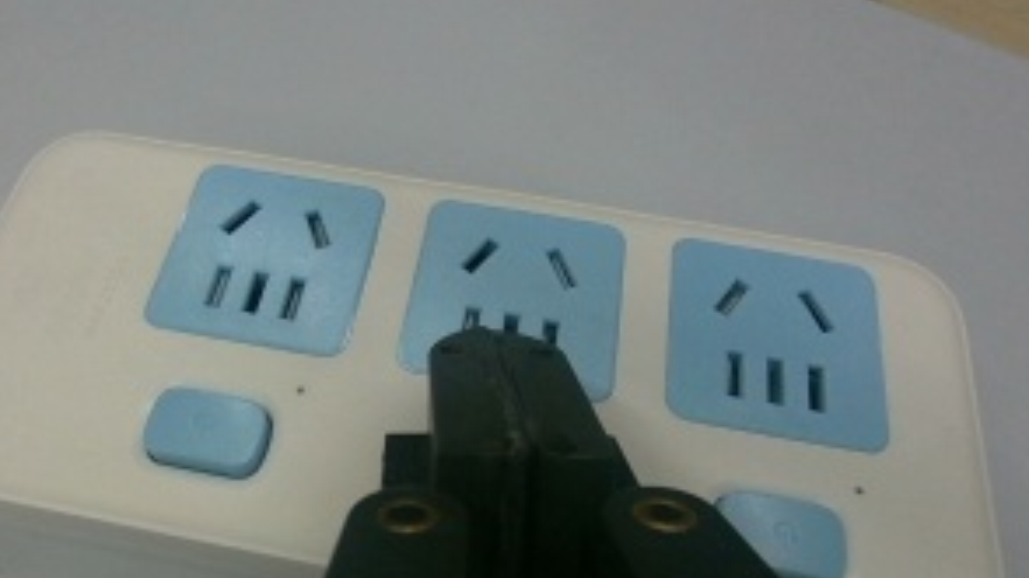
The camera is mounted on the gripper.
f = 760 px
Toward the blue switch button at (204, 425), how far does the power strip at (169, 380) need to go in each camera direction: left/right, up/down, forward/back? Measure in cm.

right: 0.7 centimeters, down: 0.7 centimeters, back: 0.5 centimeters

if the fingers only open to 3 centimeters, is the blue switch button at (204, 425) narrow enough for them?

yes

